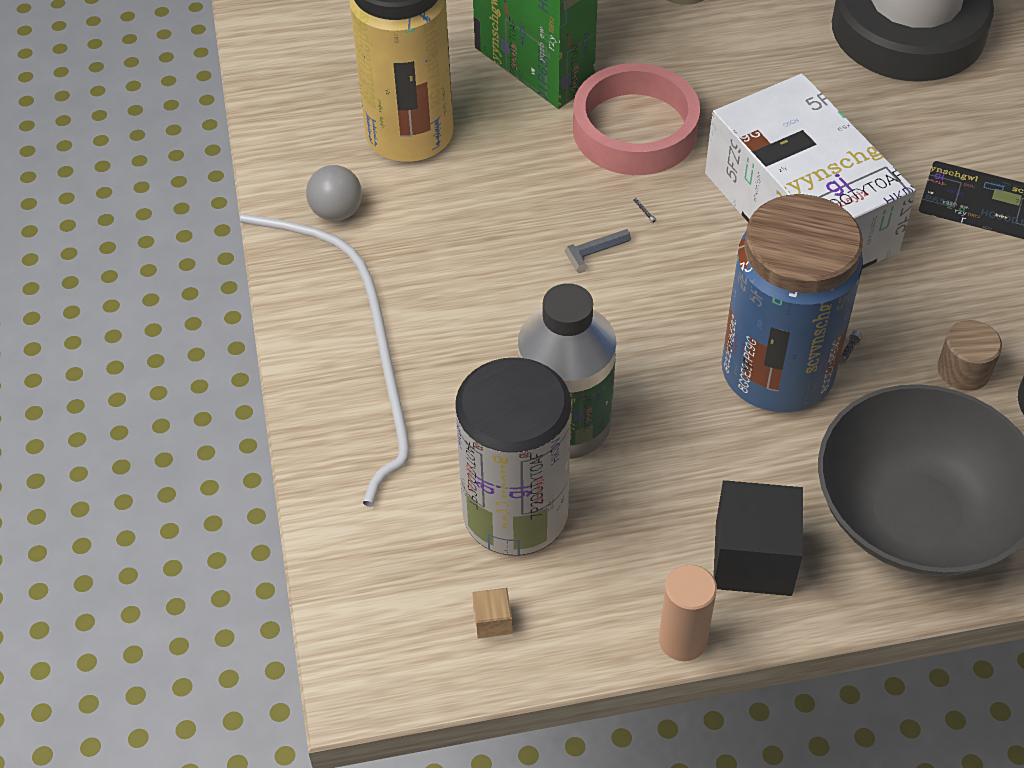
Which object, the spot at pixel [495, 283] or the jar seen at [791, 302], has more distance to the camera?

The spot at pixel [495, 283]

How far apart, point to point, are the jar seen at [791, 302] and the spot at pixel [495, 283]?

Around 24.3 cm

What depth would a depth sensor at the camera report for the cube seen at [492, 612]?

Around 95.4 cm

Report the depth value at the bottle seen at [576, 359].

Around 97.1 cm

